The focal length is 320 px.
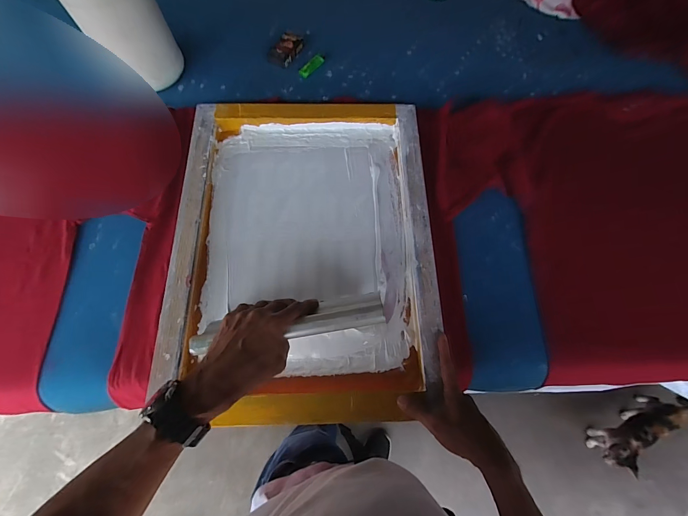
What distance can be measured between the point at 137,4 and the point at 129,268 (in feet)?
1.653

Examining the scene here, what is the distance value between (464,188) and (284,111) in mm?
404

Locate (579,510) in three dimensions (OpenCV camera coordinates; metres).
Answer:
(0.984, 1.057, 1.326)

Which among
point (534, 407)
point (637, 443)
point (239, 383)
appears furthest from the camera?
point (534, 407)

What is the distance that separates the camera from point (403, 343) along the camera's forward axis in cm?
54.0

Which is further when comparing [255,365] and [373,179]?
[373,179]

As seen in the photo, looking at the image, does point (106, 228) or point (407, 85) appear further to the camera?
point (407, 85)

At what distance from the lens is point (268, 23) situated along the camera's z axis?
79.9cm

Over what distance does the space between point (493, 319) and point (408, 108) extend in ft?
1.545

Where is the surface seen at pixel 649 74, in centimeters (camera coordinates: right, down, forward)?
(74.4, -44.6, 77.2)

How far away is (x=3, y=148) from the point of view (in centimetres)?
66.3

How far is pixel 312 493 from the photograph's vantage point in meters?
0.376

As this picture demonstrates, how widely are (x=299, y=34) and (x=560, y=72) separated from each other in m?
0.648

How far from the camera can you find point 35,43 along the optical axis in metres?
0.718

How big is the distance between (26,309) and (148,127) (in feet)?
1.249

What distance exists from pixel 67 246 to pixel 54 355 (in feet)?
0.645

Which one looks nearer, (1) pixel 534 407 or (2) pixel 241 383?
(2) pixel 241 383

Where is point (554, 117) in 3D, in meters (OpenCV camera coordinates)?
(0.467, -0.311, 0.703)

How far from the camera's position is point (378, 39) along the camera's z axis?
0.792m

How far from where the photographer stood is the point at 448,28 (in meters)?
0.819

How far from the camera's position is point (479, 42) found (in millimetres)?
793

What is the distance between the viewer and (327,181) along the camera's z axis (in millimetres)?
651

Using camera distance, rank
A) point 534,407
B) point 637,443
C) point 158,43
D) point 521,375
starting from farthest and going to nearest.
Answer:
1. point 534,407
2. point 637,443
3. point 158,43
4. point 521,375
